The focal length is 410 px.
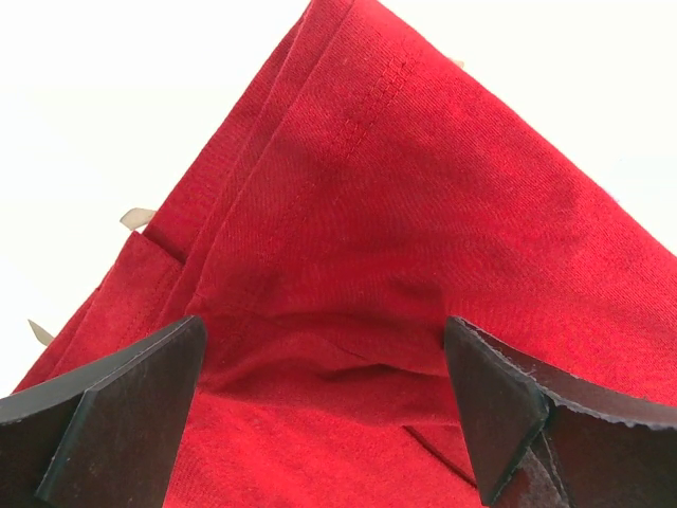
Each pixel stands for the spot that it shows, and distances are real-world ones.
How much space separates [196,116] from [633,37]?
14.4 centimetres

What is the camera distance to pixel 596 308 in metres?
0.156

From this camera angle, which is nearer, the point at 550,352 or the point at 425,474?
the point at 550,352

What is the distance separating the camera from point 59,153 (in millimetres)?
149

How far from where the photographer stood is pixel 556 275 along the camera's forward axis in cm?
14.8

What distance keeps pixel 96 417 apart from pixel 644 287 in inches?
6.93

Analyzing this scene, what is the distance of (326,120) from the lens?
0.429 ft

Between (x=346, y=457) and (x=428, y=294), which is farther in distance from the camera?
(x=346, y=457)

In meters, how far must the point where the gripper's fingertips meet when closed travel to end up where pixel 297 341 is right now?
0.018

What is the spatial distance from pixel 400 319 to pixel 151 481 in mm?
94

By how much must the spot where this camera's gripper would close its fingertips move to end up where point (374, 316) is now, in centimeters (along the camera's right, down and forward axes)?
(1.9, -0.2, 1.0)

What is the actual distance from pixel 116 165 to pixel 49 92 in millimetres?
32

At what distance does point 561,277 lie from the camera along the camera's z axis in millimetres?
148

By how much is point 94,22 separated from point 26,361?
0.147 m

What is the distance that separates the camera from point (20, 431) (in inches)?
2.49

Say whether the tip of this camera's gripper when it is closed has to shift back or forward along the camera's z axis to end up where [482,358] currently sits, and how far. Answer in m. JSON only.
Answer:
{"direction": "back", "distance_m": 0.040}

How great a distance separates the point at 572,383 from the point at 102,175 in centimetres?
16.3

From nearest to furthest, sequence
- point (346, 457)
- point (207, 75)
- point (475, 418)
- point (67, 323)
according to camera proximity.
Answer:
point (475, 418)
point (207, 75)
point (67, 323)
point (346, 457)

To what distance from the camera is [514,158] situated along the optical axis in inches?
5.33

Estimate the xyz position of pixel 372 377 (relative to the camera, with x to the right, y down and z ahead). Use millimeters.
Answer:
(11, 48, 164)

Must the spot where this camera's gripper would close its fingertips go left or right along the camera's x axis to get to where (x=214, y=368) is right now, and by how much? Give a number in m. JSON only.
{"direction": "left", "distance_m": 0.043}

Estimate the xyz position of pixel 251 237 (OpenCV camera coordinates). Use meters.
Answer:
(-0.033, -0.007, 0.145)

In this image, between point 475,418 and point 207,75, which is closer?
point 475,418

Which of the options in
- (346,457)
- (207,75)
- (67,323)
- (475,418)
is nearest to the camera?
(475,418)

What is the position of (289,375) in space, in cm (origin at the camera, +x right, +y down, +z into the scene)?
(-2.2, 4.7, 16.4)

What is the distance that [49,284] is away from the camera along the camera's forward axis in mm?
169

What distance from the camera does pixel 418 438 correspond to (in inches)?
7.26
